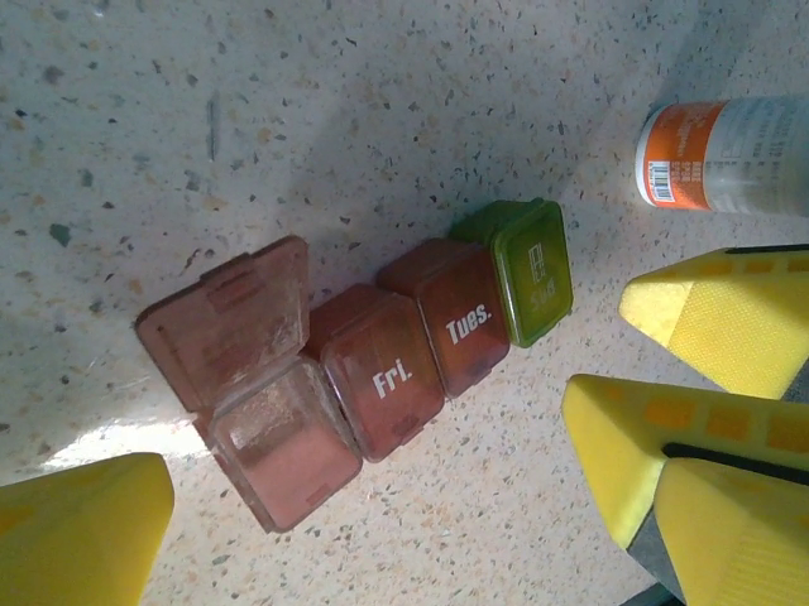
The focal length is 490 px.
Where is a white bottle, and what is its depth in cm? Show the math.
Pixel: (733, 154)
Edges: (722, 100), (722, 211)
Span in pixels = 211 - 100 = 111 px
Real span ~ 4.3 cm
Depth = focal length * real span / span in pixels = 490 * 4.3 / 111 = 19.0 cm
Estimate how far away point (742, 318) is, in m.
0.152
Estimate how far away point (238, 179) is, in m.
0.112
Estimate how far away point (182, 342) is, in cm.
9.3
